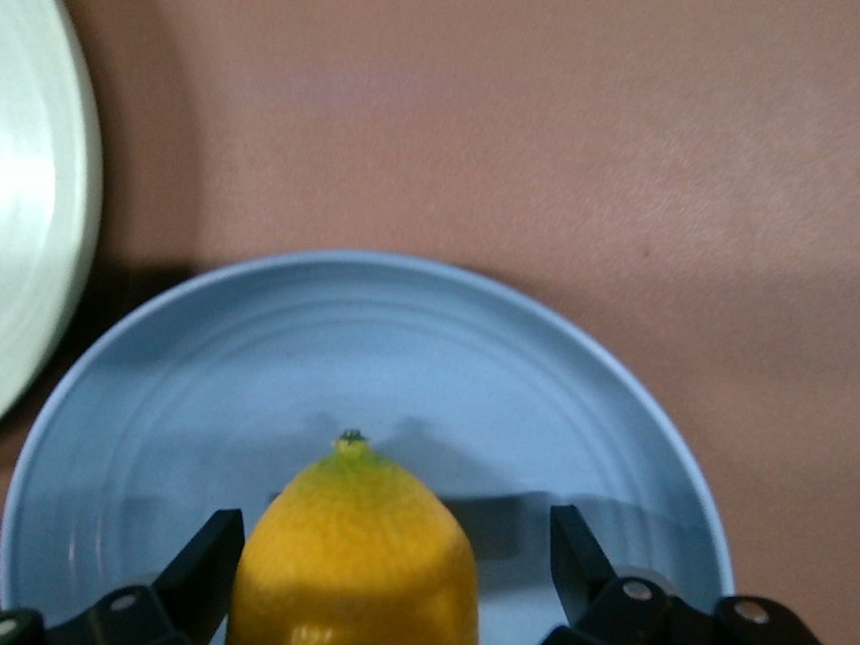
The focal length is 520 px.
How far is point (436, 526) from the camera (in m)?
0.119
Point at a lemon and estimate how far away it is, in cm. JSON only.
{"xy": [356, 558], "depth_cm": 10.7}
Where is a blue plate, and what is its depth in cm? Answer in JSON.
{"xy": [225, 386], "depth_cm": 15.1}
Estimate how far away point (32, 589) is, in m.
0.146
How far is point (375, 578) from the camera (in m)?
0.106
